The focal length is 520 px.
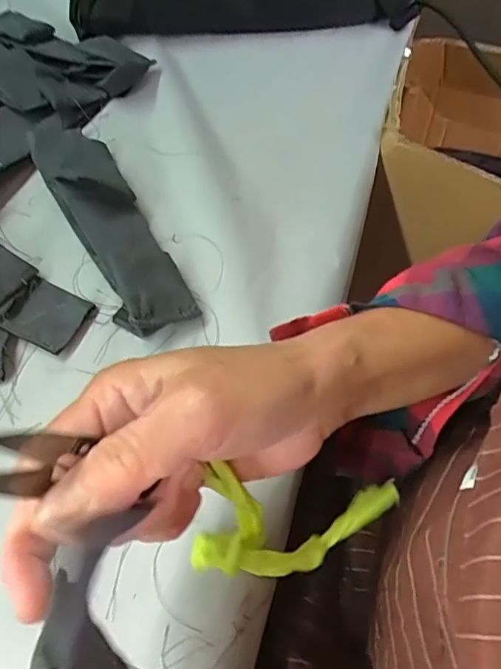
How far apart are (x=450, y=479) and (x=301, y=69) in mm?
340

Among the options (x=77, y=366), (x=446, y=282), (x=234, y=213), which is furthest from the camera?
(x=234, y=213)

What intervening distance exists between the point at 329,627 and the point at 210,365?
0.213m

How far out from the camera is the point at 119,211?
366 millimetres

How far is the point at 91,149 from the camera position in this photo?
401 millimetres

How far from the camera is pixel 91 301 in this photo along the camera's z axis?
0.347m

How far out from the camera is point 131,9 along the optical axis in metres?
0.454

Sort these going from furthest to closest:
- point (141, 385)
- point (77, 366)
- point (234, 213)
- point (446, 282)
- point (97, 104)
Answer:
point (97, 104)
point (234, 213)
point (77, 366)
point (446, 282)
point (141, 385)

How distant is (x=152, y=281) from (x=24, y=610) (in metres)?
0.204

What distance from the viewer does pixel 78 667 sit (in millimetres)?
158

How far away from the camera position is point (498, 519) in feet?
0.570

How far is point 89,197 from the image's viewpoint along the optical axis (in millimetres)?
365

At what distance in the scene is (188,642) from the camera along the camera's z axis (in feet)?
0.851

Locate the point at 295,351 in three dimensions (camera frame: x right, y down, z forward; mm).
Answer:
(18, 7, 209)

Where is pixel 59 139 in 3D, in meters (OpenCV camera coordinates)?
(-0.149, -0.152, 0.410)

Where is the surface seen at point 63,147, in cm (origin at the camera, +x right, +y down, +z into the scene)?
(-14.3, -14.3, 40.1)

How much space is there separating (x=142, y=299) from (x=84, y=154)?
0.478 feet

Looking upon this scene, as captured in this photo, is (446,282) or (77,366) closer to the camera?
(446,282)

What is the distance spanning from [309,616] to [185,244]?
253 mm

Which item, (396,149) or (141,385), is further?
(396,149)

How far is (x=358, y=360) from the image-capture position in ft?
0.728

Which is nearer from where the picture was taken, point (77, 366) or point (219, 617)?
point (219, 617)

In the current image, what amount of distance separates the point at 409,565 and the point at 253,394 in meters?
0.151
